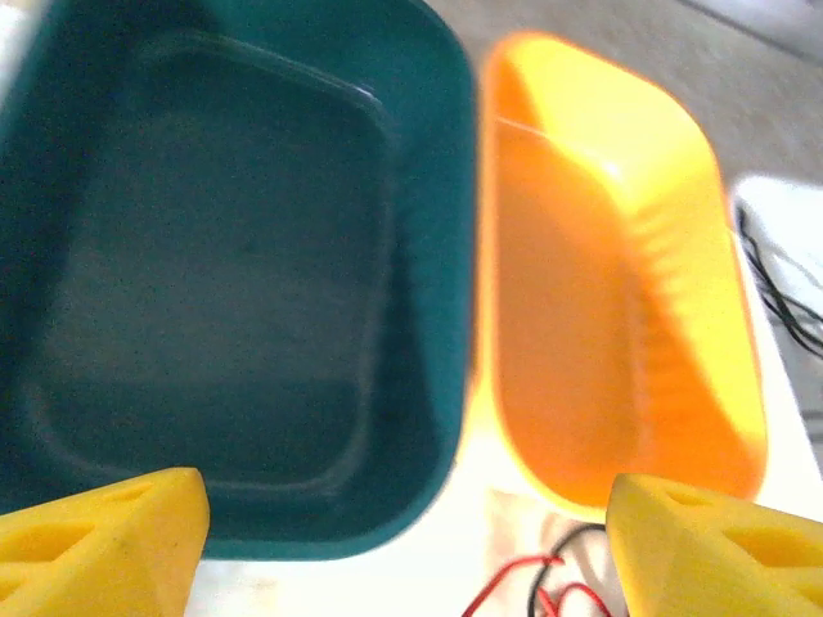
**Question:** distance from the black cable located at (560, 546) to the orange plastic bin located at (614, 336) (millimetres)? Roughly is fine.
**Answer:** 127

